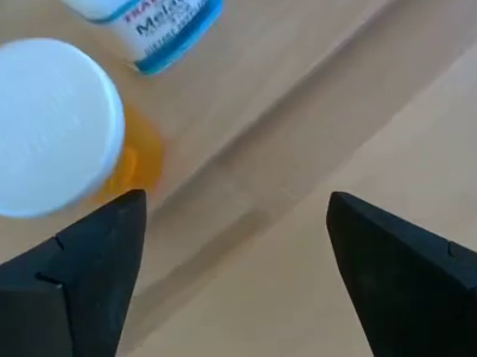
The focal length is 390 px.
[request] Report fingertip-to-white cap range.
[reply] The white cap is 5.7 centimeters away.
